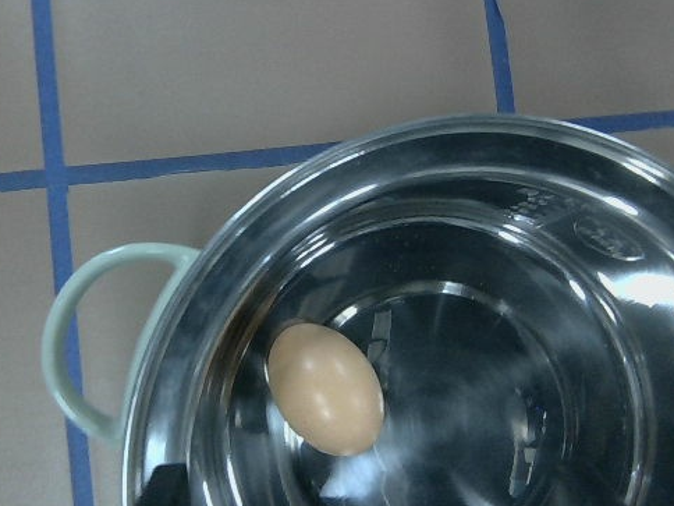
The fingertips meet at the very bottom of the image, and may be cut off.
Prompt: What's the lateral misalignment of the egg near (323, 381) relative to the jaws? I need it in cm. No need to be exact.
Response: left 1

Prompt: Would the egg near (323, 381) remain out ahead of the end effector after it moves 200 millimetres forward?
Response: No.

